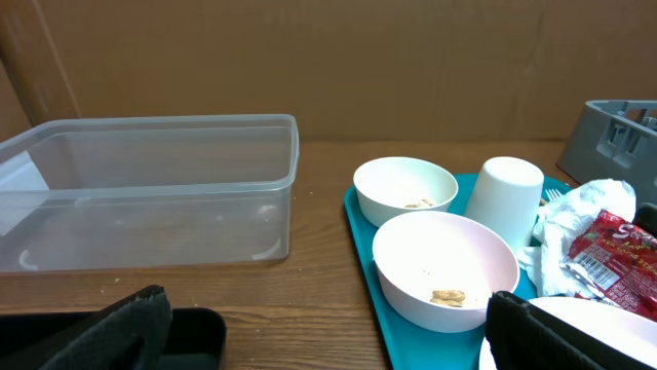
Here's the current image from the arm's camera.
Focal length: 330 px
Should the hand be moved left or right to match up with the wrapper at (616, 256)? right
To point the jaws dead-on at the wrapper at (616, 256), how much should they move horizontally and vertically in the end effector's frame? right 239 millimeters, down 102 millimeters
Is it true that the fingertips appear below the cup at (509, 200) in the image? yes
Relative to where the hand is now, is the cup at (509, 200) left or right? right
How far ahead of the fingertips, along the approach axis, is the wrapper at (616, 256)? 152 millimeters
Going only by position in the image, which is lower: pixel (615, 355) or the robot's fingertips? pixel (615, 355)
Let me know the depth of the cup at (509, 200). 308 millimeters
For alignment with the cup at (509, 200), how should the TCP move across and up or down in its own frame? right 167 millimeters, down 76 millimeters
